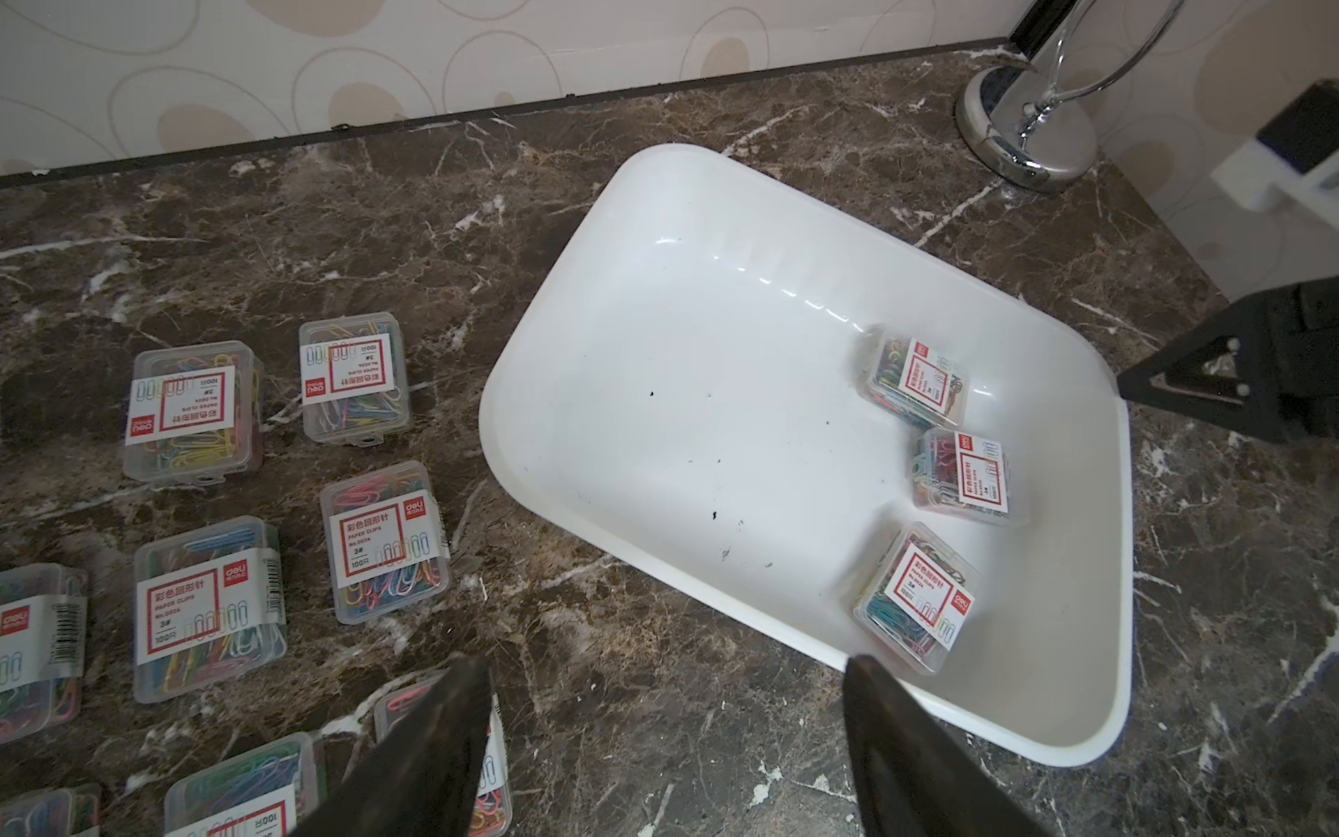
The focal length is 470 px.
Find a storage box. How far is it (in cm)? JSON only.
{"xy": [689, 361], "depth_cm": 32.8}
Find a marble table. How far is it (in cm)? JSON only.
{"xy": [435, 217], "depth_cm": 34.4}
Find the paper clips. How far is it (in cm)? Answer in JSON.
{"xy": [959, 475], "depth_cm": 30.7}
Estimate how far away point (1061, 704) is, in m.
0.236
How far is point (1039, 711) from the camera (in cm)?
23.9
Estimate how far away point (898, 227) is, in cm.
41.9
